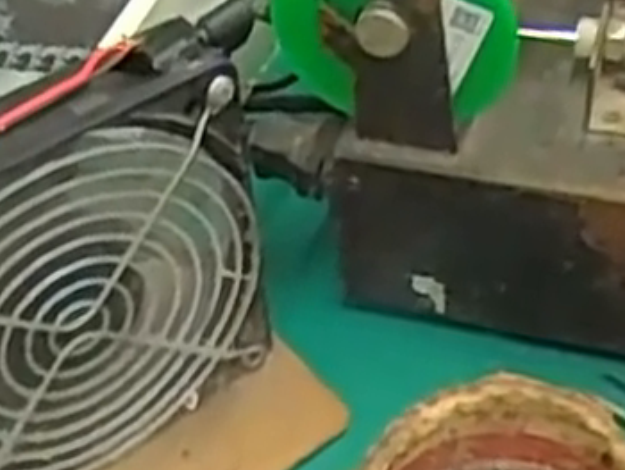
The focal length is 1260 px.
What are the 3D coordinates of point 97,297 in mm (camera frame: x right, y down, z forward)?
(-57, 16, 335)

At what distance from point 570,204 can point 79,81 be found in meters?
0.142

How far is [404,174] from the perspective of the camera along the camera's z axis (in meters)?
0.369

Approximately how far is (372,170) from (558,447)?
3.69 inches

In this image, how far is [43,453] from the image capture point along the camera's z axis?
1.172ft

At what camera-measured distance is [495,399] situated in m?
0.341

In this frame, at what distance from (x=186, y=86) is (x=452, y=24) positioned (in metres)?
0.077

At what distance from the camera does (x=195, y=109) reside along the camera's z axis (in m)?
0.324

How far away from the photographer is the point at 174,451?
381mm

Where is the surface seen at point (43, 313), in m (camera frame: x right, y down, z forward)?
(-0.069, 0.020, 0.325)

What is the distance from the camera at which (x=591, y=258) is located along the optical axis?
1.209 ft

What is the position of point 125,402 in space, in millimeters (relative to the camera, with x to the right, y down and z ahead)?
(-54, 48, 369)

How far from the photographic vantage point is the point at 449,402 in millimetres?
340

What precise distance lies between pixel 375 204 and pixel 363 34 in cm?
6.0

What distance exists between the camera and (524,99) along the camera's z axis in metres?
0.384

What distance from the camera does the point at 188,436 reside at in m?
0.384

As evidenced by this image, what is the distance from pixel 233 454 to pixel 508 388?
8.8 cm

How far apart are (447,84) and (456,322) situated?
90 mm
